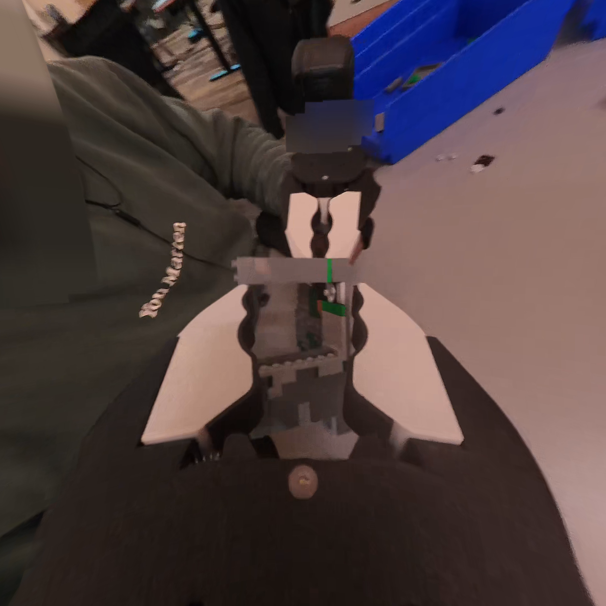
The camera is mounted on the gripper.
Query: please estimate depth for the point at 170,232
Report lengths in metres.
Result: 0.304 metres
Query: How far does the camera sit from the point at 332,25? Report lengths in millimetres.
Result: 573 millimetres
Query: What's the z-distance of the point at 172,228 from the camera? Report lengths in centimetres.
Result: 30.8 centimetres
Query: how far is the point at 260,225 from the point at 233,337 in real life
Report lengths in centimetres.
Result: 41.2 centimetres
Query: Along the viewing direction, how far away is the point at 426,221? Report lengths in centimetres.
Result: 35.1 centimetres
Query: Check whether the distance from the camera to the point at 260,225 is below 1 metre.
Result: Yep
